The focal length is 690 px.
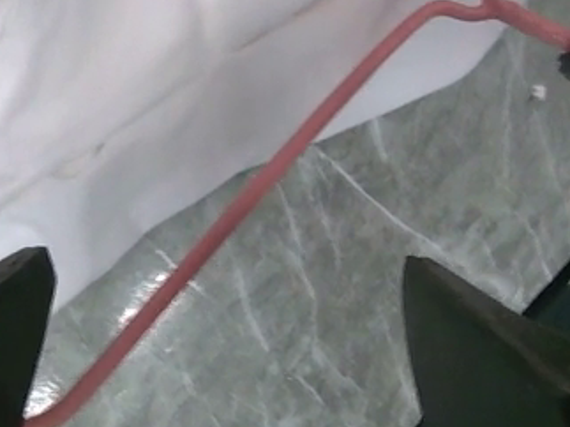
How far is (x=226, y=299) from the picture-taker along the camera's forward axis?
0.297 metres

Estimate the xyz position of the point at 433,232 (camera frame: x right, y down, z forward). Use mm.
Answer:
(67, 8, 319)

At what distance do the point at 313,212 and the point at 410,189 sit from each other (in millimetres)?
46

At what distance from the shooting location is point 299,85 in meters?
0.276

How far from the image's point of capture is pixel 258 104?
27.2cm

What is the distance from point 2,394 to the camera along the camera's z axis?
0.118 m

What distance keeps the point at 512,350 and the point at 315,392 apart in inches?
9.14

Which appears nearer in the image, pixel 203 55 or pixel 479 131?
pixel 203 55

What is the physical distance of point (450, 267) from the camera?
1.064 feet

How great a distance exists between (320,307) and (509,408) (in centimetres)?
22.3

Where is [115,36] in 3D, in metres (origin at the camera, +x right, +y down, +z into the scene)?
(-0.060, -0.063, 0.240)

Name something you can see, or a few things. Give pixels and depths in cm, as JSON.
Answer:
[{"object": "table", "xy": [397, 226], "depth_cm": 31.4}]

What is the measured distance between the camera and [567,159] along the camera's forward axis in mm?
333

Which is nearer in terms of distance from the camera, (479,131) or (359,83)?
(359,83)

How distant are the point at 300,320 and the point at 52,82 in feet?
0.481

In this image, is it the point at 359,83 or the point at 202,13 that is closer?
the point at 202,13

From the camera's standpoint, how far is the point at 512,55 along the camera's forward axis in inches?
12.45

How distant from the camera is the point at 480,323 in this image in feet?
0.337
